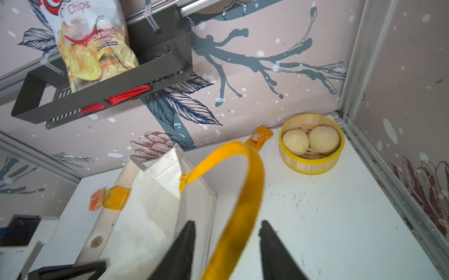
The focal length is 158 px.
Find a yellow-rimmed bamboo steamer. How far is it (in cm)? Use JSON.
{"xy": [311, 167], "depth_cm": 41.9}
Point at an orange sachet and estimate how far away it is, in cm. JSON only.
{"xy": [259, 138], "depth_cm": 56.0}
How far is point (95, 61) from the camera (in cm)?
29.4
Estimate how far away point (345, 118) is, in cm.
55.2
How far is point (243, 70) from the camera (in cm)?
49.6
